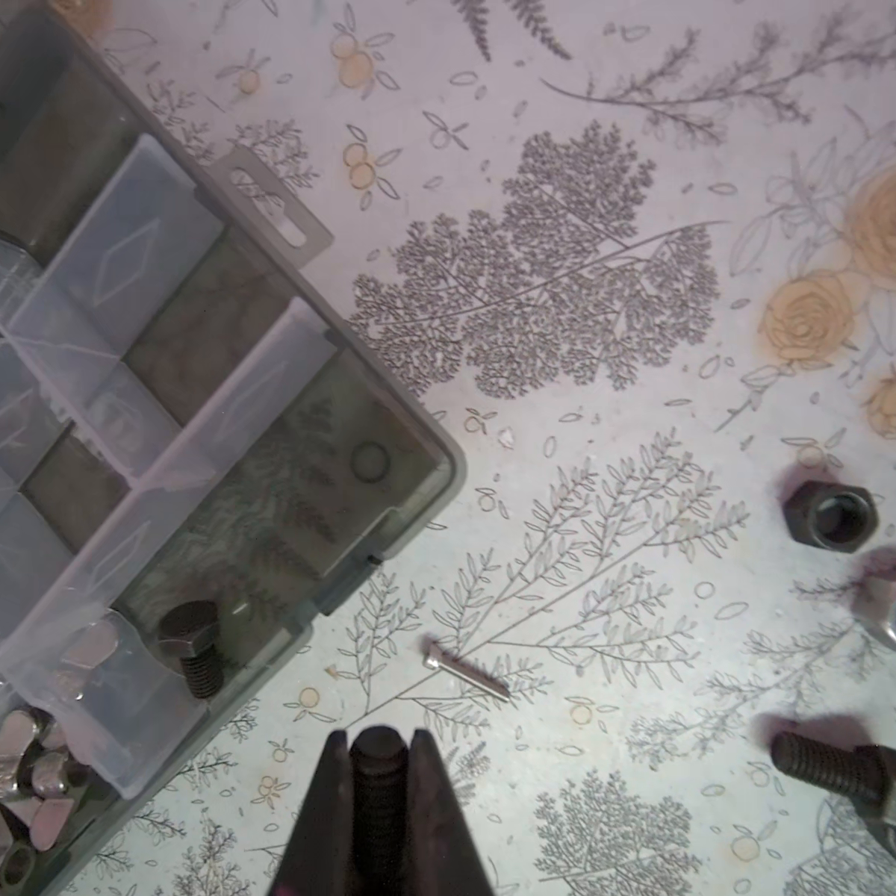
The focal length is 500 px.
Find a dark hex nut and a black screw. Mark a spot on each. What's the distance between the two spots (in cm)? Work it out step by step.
Dark hex nut: pixel (832, 517), depth ~ 16.5 cm
Black screw: pixel (190, 623), depth ~ 18.7 cm
Difference in the image plane ~ 22.3 cm
Depth difference = 18.7 - 16.5 = 2.2 cm
Total distance = sqrt(difference in the image plane**2 + depth difference**2) = sqrt(22.3**2 + 2.2**2) = 22.4 cm
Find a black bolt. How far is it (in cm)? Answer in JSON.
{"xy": [817, 763], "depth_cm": 16.6}
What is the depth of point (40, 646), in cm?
17.6
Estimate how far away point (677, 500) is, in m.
0.178
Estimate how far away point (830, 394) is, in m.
0.169
